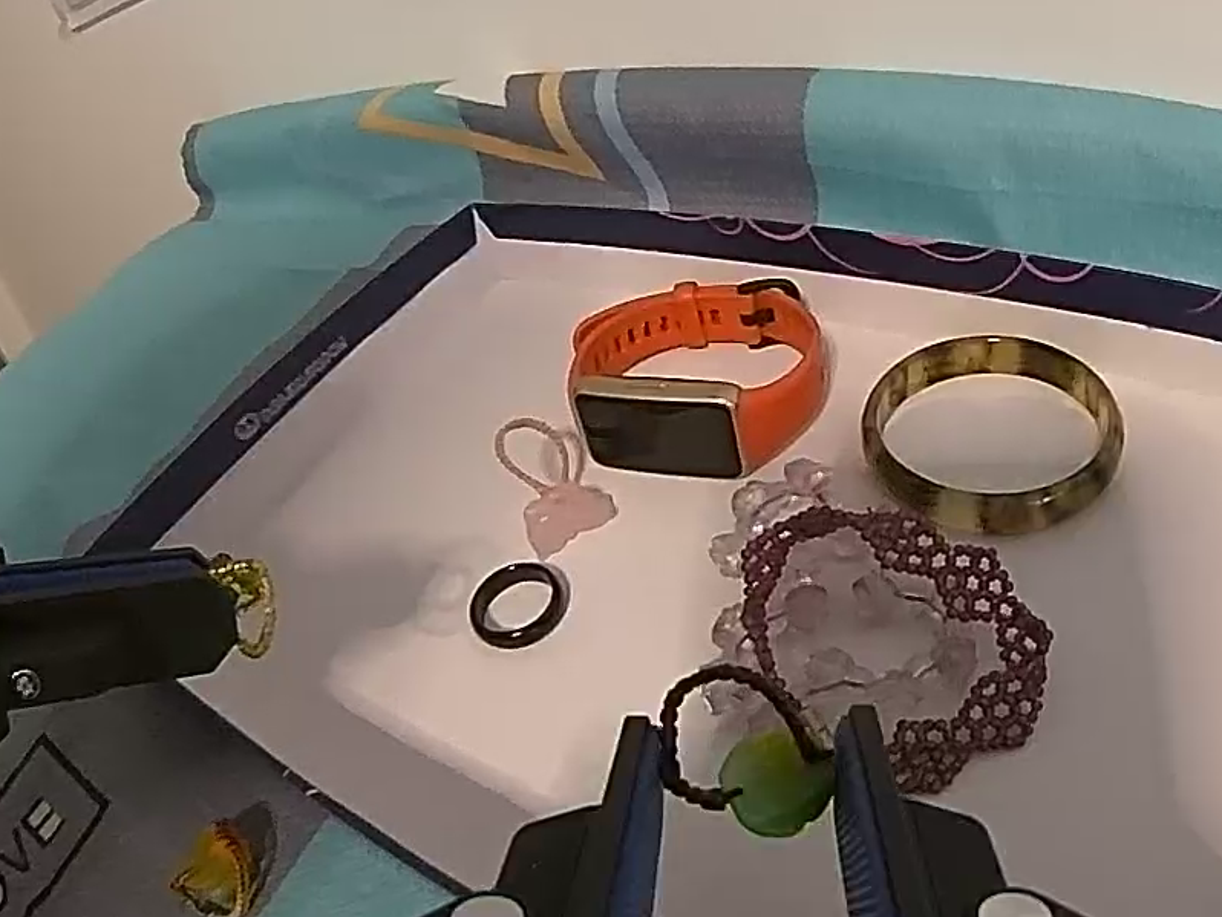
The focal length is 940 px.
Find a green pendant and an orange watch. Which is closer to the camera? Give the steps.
Green pendant: at (783, 790), depth ≈ 11.9 cm
Orange watch: at (639, 424), depth ≈ 22.1 cm
Depths: 11.9 < 22.1
Closer to the camera: green pendant
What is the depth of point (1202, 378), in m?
0.212
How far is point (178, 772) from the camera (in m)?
0.193
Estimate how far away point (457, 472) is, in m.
0.247
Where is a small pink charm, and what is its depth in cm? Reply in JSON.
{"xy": [562, 507], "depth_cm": 22.7}
